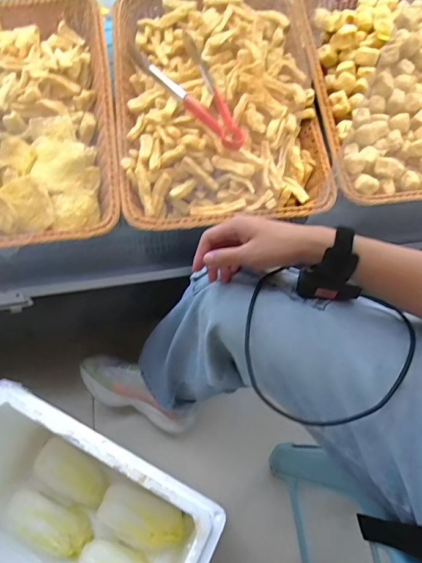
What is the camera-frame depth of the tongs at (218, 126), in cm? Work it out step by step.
Edge pixels: (130, 43), (242, 145)
Physical span parallel to the image plane ≈ 25.0 cm
Apparent span = √((242 - 130)² + (145 - 43)²) = 151 px
Focal length ≈ 410 px
Distance = focal length × physical span / apparent span = 410 × 25.0 / 151 = 67.9 cm
